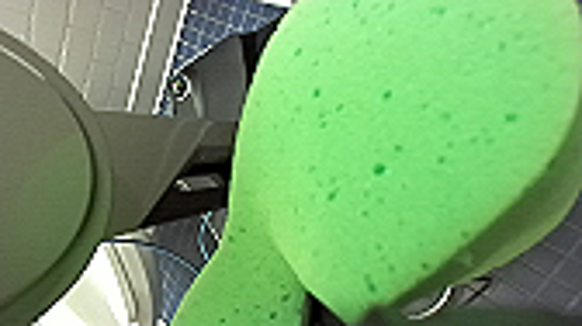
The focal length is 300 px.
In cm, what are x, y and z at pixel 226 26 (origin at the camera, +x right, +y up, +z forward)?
(-17.7, 44.4, 96.0)

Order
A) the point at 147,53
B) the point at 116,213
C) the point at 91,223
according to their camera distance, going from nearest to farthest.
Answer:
the point at 91,223, the point at 116,213, the point at 147,53

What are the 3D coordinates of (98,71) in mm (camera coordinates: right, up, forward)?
(-660, 340, 1080)

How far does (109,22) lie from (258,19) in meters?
0.55

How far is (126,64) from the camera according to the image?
1.14 meters

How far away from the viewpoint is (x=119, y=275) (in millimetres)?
621

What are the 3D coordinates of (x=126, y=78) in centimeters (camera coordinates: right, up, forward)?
(-60.3, 33.9, 116.4)

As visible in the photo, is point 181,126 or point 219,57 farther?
point 219,57

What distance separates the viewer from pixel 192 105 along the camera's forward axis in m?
0.66

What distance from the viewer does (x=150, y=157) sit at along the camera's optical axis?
0.20 meters

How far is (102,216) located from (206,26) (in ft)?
3.32

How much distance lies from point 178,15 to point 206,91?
636mm

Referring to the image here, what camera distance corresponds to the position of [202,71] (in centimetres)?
64.8

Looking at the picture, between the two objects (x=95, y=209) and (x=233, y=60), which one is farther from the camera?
(x=233, y=60)

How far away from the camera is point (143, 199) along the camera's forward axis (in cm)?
18.8

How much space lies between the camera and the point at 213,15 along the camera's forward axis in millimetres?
986

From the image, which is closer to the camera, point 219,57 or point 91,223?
point 91,223

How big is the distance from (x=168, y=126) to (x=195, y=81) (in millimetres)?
486

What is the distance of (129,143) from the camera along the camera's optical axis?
7.33 inches

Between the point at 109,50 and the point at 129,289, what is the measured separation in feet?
2.82

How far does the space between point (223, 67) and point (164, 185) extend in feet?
1.54

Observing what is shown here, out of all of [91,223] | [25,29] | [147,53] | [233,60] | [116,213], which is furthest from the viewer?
[147,53]

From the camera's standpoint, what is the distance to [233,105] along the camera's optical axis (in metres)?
0.59
